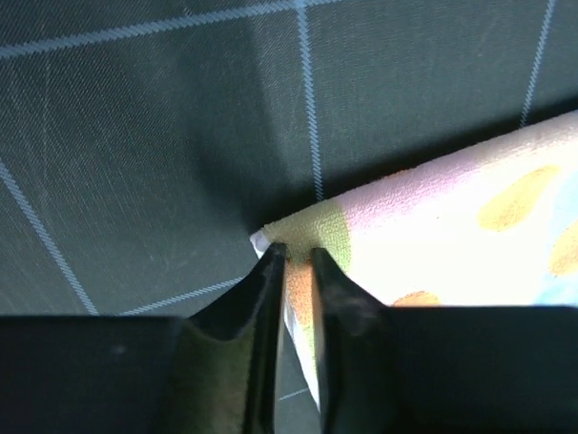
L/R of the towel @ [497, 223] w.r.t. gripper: right
